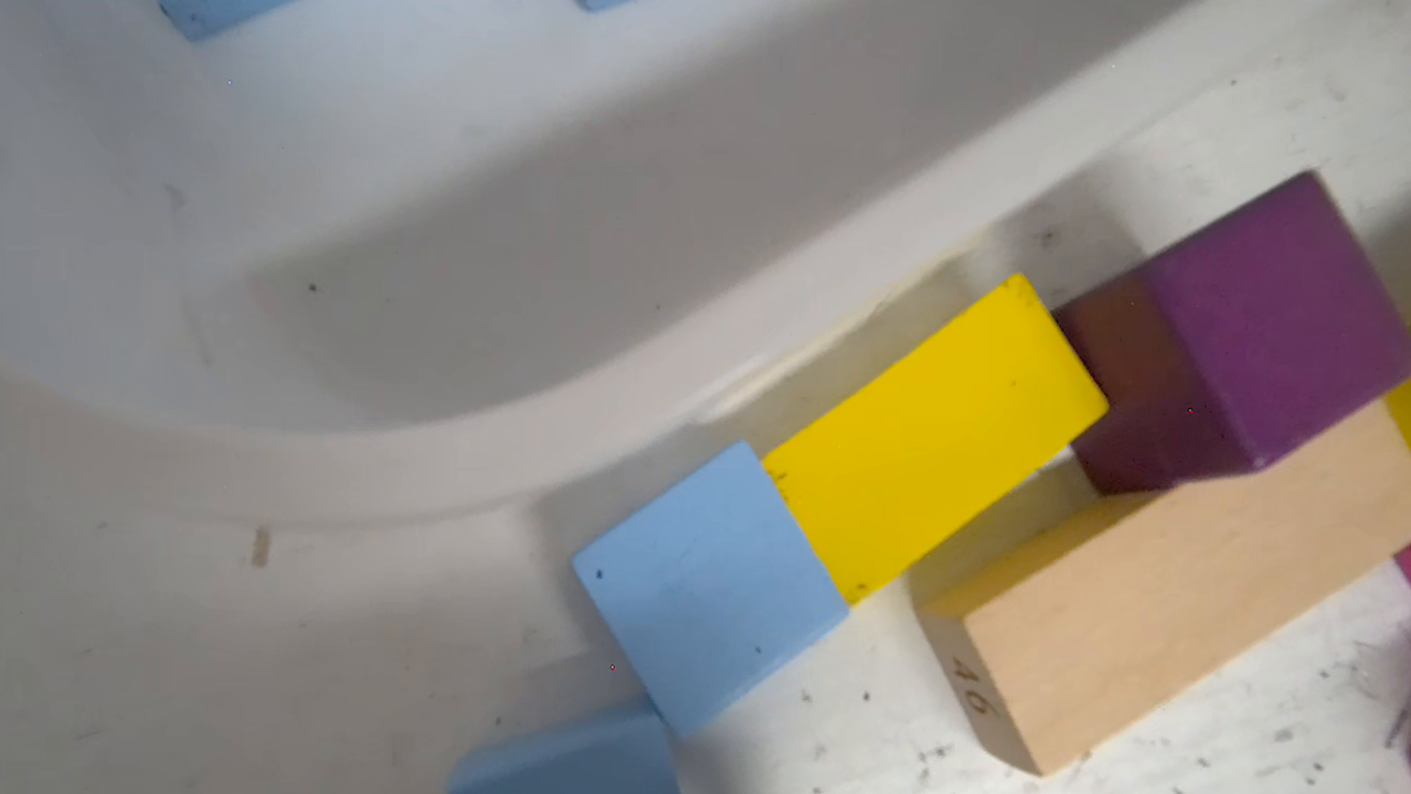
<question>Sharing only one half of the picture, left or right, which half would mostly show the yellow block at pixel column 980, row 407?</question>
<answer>Right.</answer>
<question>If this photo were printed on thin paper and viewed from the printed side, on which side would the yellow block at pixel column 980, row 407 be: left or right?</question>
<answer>Right.</answer>
